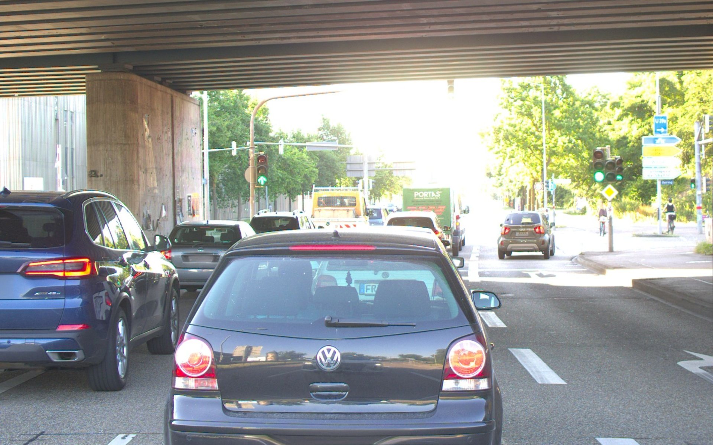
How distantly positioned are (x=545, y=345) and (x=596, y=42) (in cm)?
1411

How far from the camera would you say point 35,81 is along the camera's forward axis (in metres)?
34.2

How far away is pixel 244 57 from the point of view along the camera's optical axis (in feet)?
97.6

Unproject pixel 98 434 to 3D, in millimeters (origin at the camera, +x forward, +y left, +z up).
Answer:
(8942, 1798, -1513)

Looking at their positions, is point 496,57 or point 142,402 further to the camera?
point 496,57

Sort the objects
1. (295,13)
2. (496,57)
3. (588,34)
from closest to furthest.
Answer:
1. (295,13)
2. (588,34)
3. (496,57)

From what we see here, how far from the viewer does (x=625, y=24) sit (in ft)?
82.3

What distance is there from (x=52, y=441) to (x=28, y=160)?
7355cm

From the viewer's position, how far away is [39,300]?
9.86 metres

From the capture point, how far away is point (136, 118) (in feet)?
97.7

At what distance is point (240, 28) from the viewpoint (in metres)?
24.8

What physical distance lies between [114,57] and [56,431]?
73.8ft

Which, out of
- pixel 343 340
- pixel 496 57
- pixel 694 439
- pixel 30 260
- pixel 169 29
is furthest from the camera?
pixel 496 57

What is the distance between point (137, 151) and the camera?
2979 cm

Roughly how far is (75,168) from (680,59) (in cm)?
4919

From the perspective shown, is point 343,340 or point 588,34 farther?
point 588,34

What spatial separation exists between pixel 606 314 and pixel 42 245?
11.9 meters

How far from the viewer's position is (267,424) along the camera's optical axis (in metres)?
5.54

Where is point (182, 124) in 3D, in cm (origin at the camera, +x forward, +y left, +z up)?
(3401, 458, 247)

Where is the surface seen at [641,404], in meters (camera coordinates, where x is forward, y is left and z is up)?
(10.56, -2.39, -1.54)

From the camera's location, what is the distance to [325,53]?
29.2m

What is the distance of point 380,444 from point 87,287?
201 inches

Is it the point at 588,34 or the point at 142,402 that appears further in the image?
the point at 588,34
